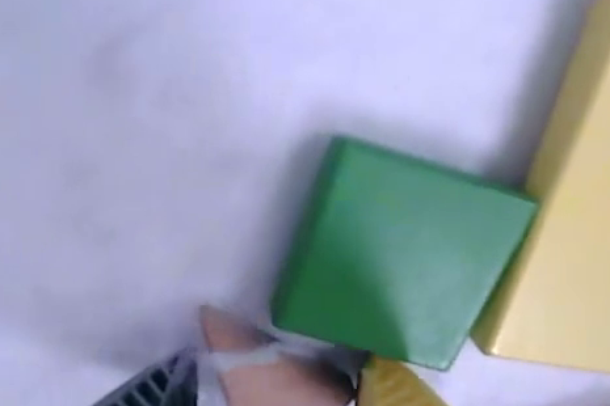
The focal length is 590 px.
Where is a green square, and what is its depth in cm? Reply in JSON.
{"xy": [406, 242], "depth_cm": 11.1}
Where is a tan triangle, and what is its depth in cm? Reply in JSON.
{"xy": [286, 401], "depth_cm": 12.2}
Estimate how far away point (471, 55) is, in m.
0.11
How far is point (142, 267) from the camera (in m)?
0.12
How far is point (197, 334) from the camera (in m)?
0.12
